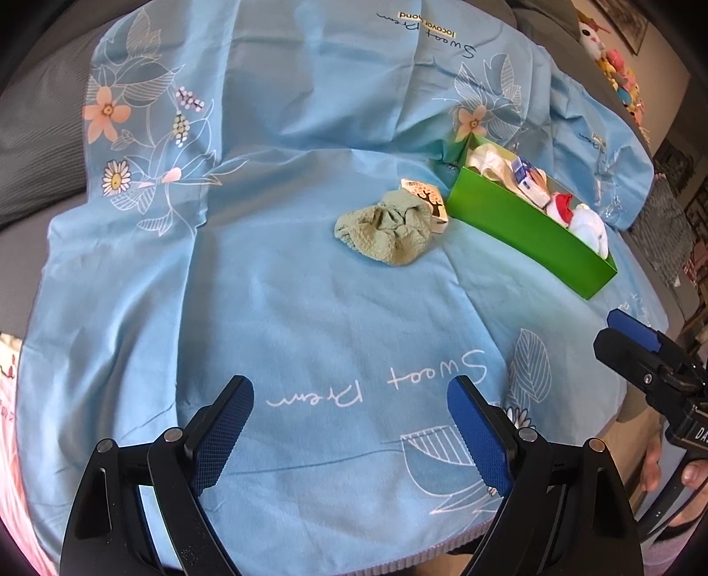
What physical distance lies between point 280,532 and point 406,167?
1.415 ft

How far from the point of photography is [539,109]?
32.7 cm

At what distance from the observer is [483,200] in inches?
11.26

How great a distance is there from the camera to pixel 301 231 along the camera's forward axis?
0.271 metres

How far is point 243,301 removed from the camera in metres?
0.215

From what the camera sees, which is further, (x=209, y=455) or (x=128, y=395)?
(x=128, y=395)

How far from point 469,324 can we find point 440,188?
8.83 inches

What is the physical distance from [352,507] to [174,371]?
155 millimetres

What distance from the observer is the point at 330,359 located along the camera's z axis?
200 mm

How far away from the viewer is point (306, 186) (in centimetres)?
31.4

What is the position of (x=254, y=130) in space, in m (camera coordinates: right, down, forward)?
(-0.139, -0.246, 0.315)

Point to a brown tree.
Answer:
(428, 198)

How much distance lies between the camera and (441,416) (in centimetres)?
18.6

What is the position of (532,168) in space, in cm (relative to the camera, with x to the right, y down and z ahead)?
(26.5, -19.6, 29.8)

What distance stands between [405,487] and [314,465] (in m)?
0.064

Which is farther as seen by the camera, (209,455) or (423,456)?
(423,456)

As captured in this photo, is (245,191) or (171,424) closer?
(171,424)

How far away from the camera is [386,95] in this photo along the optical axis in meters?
0.303
